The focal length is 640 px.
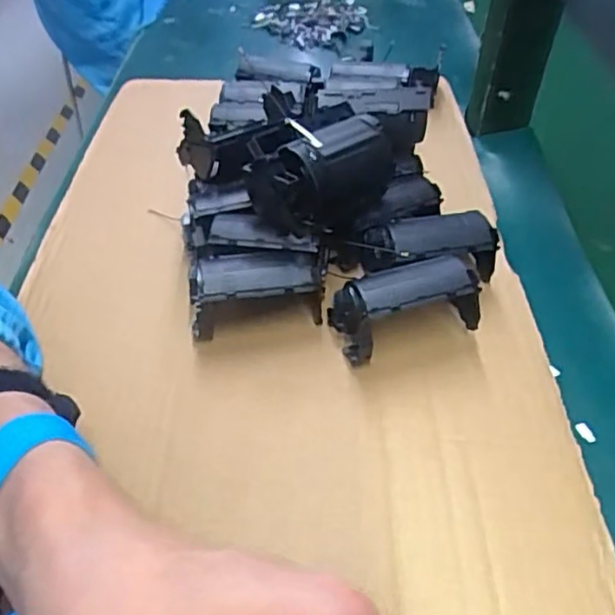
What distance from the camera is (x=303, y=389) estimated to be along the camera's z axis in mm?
325

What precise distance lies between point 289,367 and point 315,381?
0.02m

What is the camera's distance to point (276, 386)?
0.33 m

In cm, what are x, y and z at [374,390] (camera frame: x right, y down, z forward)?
(3.4, 4.2, 32.6)

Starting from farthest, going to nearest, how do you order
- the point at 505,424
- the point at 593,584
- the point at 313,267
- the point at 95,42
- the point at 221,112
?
1. the point at 95,42
2. the point at 221,112
3. the point at 313,267
4. the point at 505,424
5. the point at 593,584

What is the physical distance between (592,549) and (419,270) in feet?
0.48

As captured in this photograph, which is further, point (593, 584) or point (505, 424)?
point (505, 424)

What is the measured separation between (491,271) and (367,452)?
144mm

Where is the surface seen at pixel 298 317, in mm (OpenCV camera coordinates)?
(-5, 6, 361)

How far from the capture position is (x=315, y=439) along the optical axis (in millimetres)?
302

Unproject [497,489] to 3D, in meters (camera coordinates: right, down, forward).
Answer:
(0.083, 0.080, 0.279)

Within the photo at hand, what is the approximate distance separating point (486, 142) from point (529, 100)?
1.67 inches

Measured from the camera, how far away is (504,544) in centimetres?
26.1

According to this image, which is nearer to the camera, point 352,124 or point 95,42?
point 352,124

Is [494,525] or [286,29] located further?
[286,29]

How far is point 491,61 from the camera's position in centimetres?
47.0

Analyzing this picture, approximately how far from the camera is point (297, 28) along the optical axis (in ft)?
2.25

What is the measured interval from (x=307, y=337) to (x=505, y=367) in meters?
0.11

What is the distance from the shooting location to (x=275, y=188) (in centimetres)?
33.0

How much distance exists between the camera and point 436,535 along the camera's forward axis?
265mm

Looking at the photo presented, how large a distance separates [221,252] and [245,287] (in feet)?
0.09

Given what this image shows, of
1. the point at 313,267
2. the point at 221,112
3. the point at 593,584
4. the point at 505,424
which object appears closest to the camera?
the point at 593,584

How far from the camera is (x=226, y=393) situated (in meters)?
0.32
